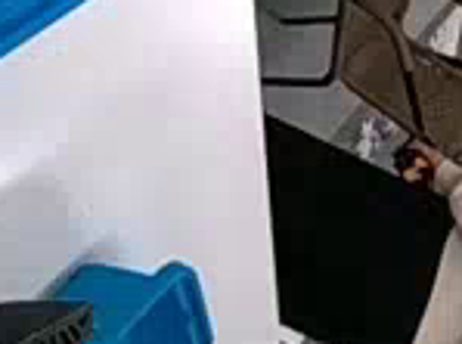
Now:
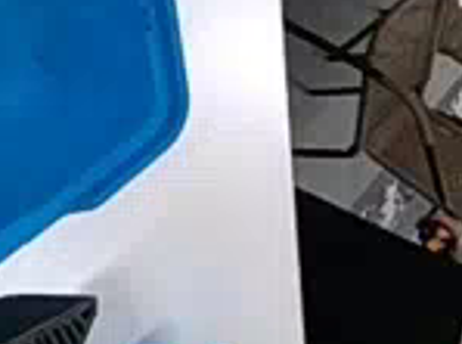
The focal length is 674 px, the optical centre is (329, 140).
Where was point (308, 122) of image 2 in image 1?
[282, 52]
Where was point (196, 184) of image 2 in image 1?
[144, 74]
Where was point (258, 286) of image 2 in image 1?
[222, 202]
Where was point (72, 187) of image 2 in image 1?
out of view
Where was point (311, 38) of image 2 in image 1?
out of view
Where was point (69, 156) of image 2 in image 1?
out of view
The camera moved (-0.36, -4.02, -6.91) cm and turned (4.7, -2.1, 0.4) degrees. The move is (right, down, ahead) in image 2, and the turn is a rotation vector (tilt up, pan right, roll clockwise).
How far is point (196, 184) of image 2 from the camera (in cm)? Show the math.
Match in image 1: (144, 74)
Lens distortion: small
Corrected for the turn = (144, 74) rotated by (-4.7, 2.1, -0.4) degrees = (171, 131)
Shift in y = 131 − 184 = -53 px
Pixels from centre = 131 − 140 = -9 px
Depth = (focal length × move down − pixels from centre × move ahead) ÷ shift = (674 × (-4.02) − (-9) × (-6.91)) ÷ (-53) = (-2709.48 − 62.19) ÷ (-53) = -2771.67 ÷ (-53) = 52.3 cm
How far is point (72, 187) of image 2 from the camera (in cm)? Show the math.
Match in image 1: out of view, so can't triangulate
Depth by eye ≈ 31.7 cm
